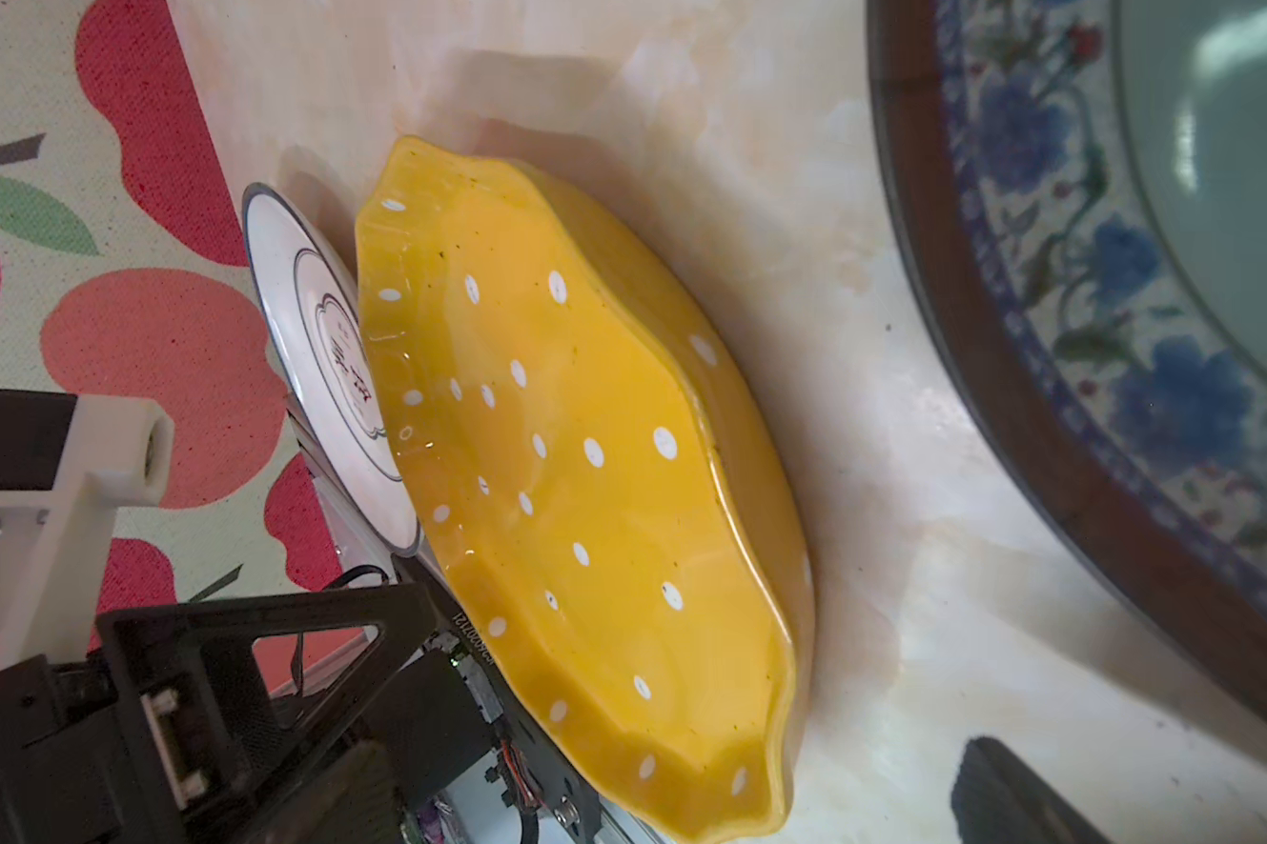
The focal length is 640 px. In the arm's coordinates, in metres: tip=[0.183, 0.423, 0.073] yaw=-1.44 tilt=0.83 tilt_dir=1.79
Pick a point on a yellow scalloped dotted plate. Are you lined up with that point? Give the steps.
Yellow scalloped dotted plate: at (588, 463)
Where the gripper would land, going straight down: (873, 577)
Gap right in the picture ≈ -0.080 m
Gap up in the picture ≈ -0.009 m (measured in the arm's xy plane; from this camera angle, the point appears above the landing spot)
Picture right, in the arm's axes = (cos(yaw), sin(yaw)) = (cos(-1.44), sin(-1.44)) = (0.130, -0.991)
Picture up, in the arm's axes = (-sin(yaw), cos(yaw)) = (0.991, 0.130)
Move = gap right × picture right + gap up × picture up = -0.080 × (0.130, -0.991) + (-0.009) × (0.991, 0.130) = (-0.019, 0.078) m
Target = tip + move = (0.183, 0.423) + (-0.019, 0.078) = (0.164, 0.501) m
Distance to move = √((-0.019)² + 0.078²) = 0.080 m
Lined up (within 0.02 m)? 0.080 ≥ 0.02, so no
